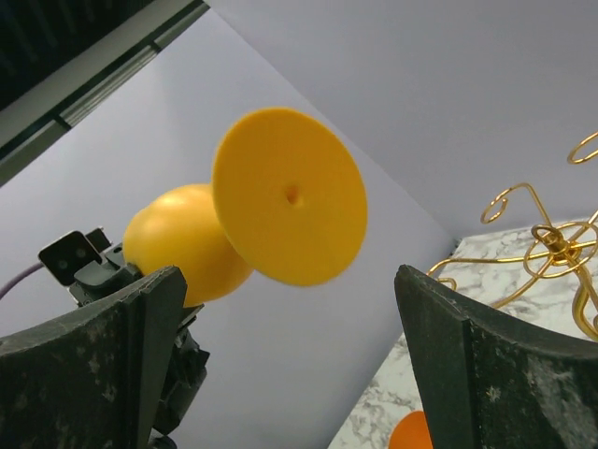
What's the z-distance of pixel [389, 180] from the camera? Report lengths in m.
1.05 m
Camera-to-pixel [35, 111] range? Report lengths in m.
2.41 m
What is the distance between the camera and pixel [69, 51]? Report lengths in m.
2.44 m
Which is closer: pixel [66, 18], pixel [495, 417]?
Pixel [495, 417]
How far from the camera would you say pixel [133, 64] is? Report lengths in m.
2.68 m
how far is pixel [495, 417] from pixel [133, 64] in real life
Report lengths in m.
3.16 m
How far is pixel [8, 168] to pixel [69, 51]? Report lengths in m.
0.87 m
